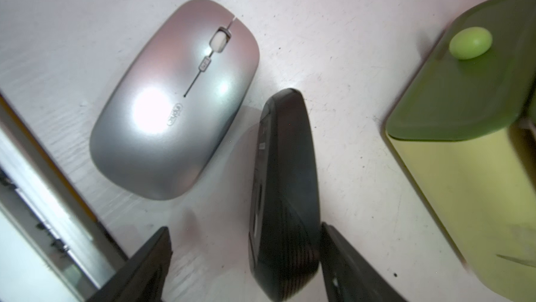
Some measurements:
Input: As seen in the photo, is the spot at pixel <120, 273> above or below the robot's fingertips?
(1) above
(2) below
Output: 2
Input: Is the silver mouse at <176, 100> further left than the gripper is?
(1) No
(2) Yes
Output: 2
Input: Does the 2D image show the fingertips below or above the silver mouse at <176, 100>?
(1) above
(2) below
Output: 2
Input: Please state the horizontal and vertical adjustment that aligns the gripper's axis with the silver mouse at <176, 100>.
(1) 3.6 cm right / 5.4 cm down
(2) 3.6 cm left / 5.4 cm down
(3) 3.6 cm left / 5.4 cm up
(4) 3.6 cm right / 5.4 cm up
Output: 3
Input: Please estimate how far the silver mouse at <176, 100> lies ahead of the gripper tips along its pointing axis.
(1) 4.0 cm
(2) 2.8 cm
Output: 2
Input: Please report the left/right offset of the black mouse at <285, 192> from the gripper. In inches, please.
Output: 0.5 in right
